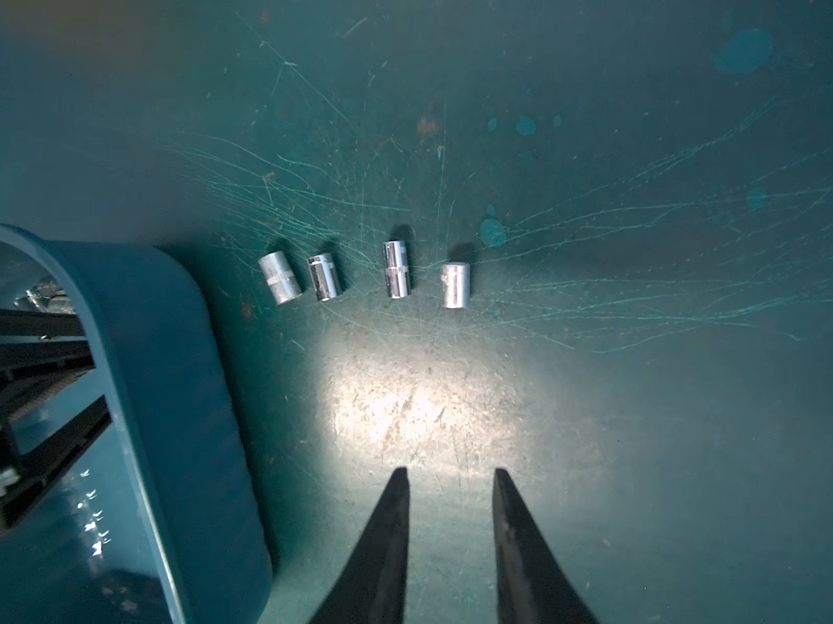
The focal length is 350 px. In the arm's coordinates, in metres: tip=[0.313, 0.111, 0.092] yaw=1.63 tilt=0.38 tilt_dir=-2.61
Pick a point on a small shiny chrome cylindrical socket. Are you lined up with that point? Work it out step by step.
Small shiny chrome cylindrical socket: pixel (274, 265)
Where the gripper would land: (471, 390)
Offset right in the picture ~ -0.098 m
Offset up in the picture ~ 0.058 m
Picture right, in the arm's axes = (cos(yaw), sin(yaw)) = (cos(1.63), sin(1.63)) = (-0.059, 0.998)
Picture up, in the arm's axes = (-sin(yaw), cos(yaw)) = (-0.998, -0.059)
Move = offset right * picture right + offset up * picture up = -0.098 * (-0.059, 0.998) + 0.058 * (-0.998, -0.059) = (-0.052, -0.101) m
Target = tip + move = (0.313, 0.111) + (-0.052, -0.101) = (0.261, 0.010) m
Distance to move = sqrt((-0.052)**2 + (-0.101)**2) = 0.114 m
Lined up (within 0.02 m)? 0.114 >= 0.02, so no
